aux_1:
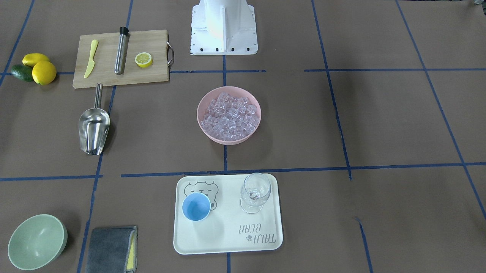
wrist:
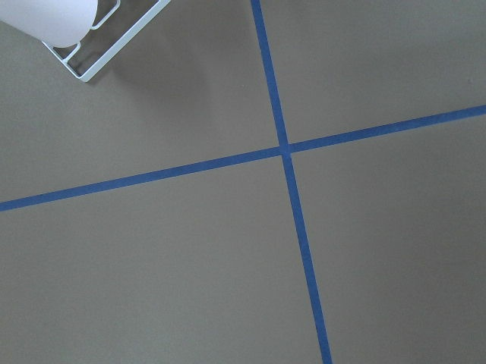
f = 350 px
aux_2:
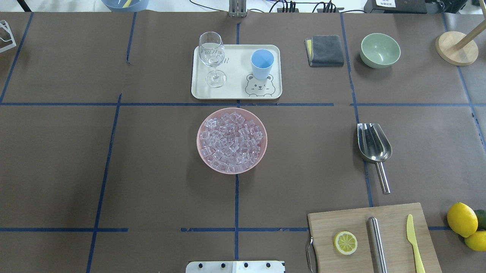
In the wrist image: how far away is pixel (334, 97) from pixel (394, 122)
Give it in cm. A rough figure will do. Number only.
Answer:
7
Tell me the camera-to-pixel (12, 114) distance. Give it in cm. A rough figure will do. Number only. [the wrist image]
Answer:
40
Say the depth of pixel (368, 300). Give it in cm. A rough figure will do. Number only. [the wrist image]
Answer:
38
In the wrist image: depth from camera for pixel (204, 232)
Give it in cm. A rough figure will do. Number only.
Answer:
39
